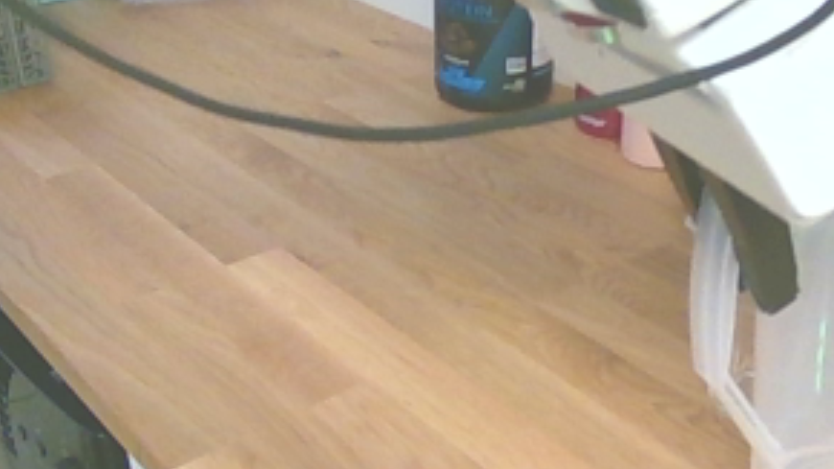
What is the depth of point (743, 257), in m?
0.46
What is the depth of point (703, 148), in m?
0.39
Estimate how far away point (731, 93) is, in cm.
33.3
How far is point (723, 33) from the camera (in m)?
0.34
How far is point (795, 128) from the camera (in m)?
0.34
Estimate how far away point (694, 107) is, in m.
0.38
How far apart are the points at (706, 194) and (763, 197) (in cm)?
8.3
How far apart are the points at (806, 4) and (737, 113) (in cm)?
3.8
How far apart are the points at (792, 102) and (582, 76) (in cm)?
16.3
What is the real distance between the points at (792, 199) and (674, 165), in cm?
11.8
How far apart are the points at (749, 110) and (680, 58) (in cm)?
2.6
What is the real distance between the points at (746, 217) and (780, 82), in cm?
11.8
